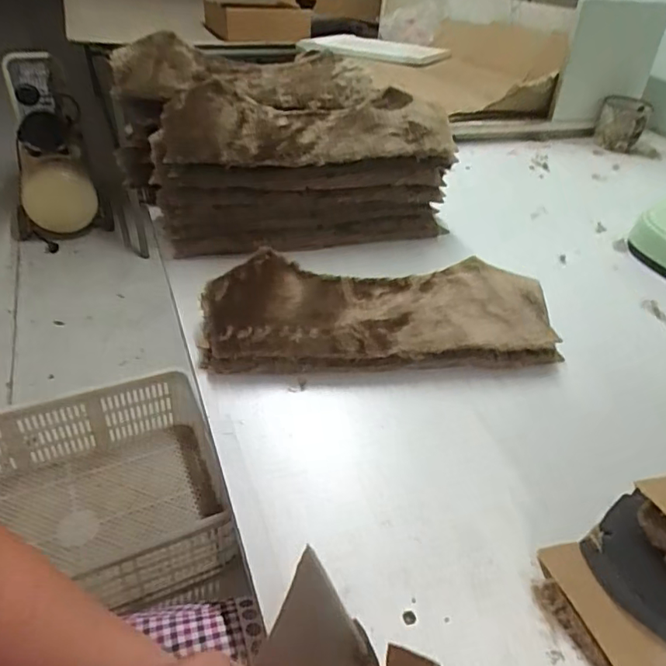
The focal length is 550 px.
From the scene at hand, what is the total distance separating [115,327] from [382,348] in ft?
4.21

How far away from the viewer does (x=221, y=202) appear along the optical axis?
25.04 inches

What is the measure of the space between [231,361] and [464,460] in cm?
22.0

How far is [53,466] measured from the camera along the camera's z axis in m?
1.22

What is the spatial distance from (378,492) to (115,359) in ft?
4.13

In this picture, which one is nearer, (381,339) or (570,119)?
(381,339)

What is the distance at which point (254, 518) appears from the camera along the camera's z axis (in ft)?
1.33

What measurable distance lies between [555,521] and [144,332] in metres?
1.37

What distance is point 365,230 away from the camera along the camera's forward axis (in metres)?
0.71

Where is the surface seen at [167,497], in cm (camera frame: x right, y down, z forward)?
(-36.1, 35.8, 119.6)

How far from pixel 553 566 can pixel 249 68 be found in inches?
27.86

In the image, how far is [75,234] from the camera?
6.047ft

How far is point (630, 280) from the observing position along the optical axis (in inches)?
27.27

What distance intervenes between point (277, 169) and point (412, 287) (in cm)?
20.8

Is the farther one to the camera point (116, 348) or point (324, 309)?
point (116, 348)

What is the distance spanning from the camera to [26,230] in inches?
72.03

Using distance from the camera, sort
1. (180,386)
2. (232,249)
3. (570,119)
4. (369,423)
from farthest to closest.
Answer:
(180,386), (570,119), (232,249), (369,423)

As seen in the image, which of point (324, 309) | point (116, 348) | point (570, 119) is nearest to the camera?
point (324, 309)

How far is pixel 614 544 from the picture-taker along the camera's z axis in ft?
1.19

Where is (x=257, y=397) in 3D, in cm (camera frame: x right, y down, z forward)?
(-6.8, 5.8, 49.5)

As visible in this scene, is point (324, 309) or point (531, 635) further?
point (324, 309)

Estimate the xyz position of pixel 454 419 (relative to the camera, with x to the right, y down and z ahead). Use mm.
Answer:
(107, 77, 485)

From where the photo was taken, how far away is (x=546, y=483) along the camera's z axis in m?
0.45
